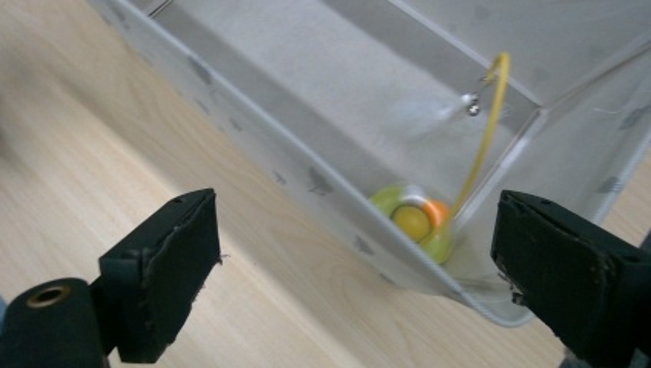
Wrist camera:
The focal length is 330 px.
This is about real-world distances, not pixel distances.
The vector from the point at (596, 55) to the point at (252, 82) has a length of 35 cm.
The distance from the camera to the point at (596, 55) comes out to 30 cm.
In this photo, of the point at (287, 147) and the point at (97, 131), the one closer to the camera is the point at (287, 147).
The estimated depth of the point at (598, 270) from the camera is 6 cm.
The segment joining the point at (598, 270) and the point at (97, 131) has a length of 47 cm.
